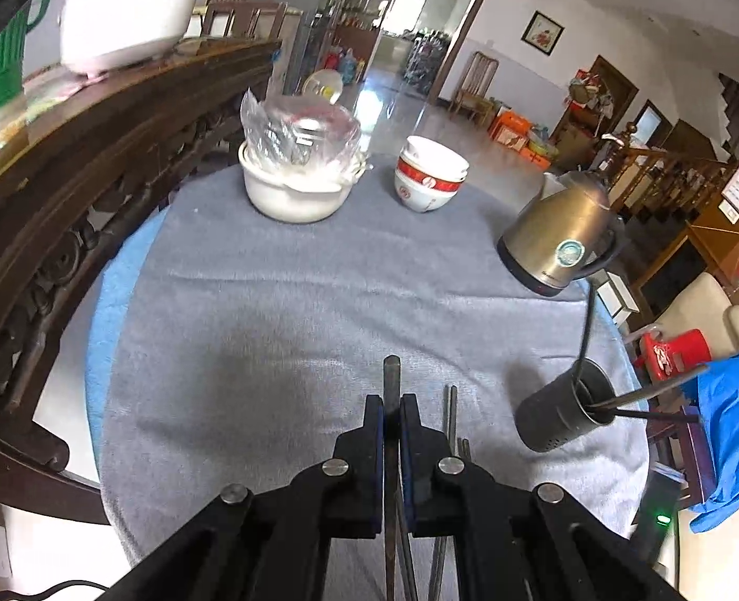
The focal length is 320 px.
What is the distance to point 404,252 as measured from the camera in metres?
0.466

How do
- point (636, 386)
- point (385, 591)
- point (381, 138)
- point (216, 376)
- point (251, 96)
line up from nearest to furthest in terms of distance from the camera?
point (385, 591), point (216, 376), point (251, 96), point (636, 386), point (381, 138)

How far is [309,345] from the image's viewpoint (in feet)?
1.068

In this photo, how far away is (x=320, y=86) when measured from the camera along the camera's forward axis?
78.61 inches

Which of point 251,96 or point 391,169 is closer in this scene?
point 251,96

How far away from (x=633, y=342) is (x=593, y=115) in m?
3.957

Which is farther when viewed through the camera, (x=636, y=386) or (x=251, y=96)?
(x=636, y=386)

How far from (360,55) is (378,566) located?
4.514 m

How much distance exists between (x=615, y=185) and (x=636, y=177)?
0.285 meters

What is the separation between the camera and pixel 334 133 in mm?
356

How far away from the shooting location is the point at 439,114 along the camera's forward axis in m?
3.527

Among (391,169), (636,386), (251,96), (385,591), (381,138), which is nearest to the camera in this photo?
(385,591)

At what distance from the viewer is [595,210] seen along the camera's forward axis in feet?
1.316

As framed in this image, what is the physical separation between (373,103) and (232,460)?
3.614 m

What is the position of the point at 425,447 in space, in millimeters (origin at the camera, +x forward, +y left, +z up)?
(88, -17, -44)

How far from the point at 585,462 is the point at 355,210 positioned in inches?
19.65

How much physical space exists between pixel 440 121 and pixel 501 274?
3483mm

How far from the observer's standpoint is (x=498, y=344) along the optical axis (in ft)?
1.326

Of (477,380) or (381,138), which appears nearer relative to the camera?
(477,380)

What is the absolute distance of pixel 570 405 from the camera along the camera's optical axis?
25.9cm

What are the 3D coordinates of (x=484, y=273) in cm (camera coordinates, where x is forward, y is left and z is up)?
(49.4, -18.3, 4.4)

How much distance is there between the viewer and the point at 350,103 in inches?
110.96

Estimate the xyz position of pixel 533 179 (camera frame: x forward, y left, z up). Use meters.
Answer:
(3.020, -1.766, 1.355)
